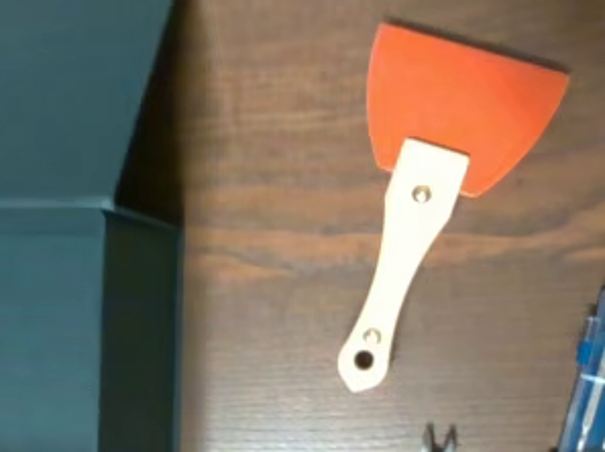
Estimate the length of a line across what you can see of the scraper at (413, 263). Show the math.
True span ≈ 17.5 cm
Edge pixels: (380, 381), (475, 48)
Span in pixels = √((475 - 380)² + (381 - 48)²) = 346 px
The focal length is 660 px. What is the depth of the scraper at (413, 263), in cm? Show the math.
Distance from the camera = focal length · true span / span in pixels = 660 · 17.5 / 346 = 33.4 cm
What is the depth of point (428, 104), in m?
0.33
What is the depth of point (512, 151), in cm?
32.5
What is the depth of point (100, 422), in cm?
28.7
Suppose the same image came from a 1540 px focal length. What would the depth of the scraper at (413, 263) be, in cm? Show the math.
Distance from the camera = focal length · true span / span in pixels = 1540 · 17.5 / 346 = 77.9 cm
